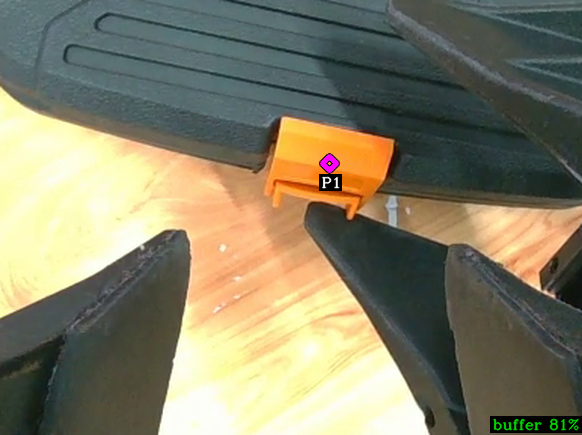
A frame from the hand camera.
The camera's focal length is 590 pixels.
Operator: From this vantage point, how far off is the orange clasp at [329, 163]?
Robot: 19.2 cm.
